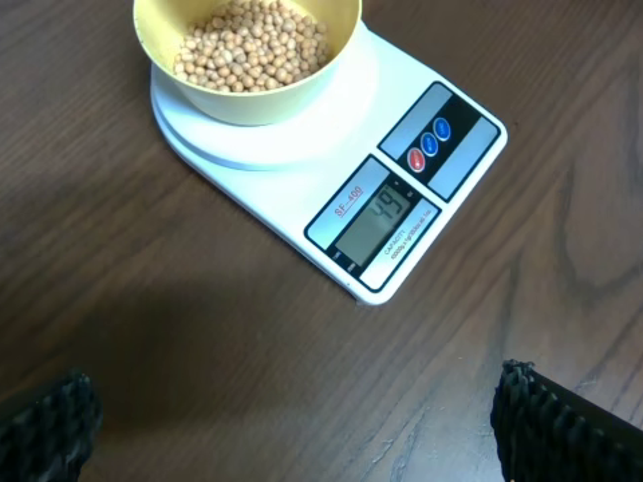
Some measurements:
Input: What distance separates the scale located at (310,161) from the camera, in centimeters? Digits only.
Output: 25.8
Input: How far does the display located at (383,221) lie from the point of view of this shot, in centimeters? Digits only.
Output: 25.6
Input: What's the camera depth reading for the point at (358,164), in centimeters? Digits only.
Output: 26.4
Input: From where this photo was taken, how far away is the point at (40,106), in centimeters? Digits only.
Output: 29.1
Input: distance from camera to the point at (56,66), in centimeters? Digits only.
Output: 30.3
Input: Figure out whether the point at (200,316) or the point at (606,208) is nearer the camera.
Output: point at (200,316)
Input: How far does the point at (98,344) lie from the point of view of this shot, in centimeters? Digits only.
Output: 23.8
